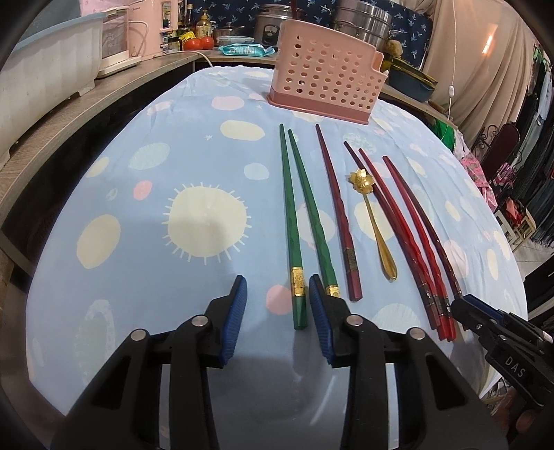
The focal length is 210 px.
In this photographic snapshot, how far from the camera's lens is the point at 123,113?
0.34 meters

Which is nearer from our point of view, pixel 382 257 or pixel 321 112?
pixel 382 257

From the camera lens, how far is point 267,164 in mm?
199

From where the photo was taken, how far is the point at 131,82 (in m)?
0.24

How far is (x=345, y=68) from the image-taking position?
0.25m

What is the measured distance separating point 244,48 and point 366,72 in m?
0.55

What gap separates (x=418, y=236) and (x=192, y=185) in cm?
21.6

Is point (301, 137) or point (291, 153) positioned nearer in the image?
point (291, 153)

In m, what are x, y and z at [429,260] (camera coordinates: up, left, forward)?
(-0.033, -0.142, 0.160)

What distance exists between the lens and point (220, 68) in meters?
0.43

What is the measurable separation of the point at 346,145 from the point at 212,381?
27.7 centimetres

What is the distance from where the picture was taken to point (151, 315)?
0.10 meters

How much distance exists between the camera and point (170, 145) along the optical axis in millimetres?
198

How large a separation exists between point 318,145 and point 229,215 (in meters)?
0.15

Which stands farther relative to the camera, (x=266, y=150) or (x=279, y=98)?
(x=279, y=98)

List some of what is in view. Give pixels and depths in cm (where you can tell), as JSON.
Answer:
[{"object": "blue spotted cloth", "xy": [155, 207], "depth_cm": 14.7}, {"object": "gold flower-ended spoon", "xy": [374, 225], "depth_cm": 17.6}, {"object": "pink perforated utensil holder", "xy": [325, 82], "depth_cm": 26.5}, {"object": "wooden counter", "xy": [69, 114]}]

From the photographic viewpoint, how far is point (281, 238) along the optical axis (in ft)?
0.50

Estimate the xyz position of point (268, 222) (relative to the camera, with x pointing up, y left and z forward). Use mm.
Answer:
(2, 7, 158)
